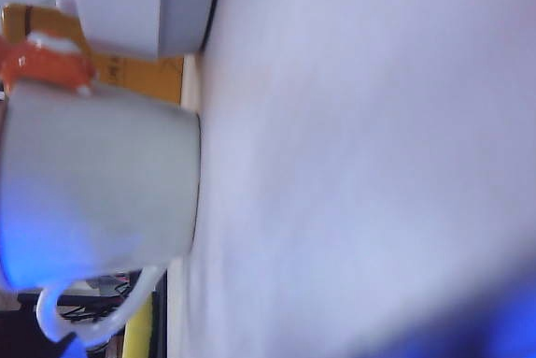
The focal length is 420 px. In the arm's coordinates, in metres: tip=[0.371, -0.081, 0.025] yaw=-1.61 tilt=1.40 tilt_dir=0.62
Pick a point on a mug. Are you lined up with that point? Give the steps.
Mug: at (90, 183)
Going straight down, the gripper lands at: (245, 334)
Offset right in the image ≈ -0.075 m
Offset up in the image ≈ 0.052 m
Image right, in the arm's axes = (cos(yaw), sin(yaw)) = (cos(-1.61), sin(-1.61)) = (-0.039, -0.999)
Image up, in the arm's axes = (-sin(yaw), cos(yaw)) = (0.999, -0.039)
Move = offset right * image right + offset up * image up = -0.075 * (-0.039, -0.999) + 0.052 * (0.999, -0.039) = (0.055, 0.073) m
New position = tip + move = (0.371, -0.081) + (0.055, 0.073) = (0.426, -0.008) m
Length of the move = sqrt(0.055^2 + 0.073^2) = 0.091 m
Lined up (within 0.02 m)? 0.091 >= 0.02, so no
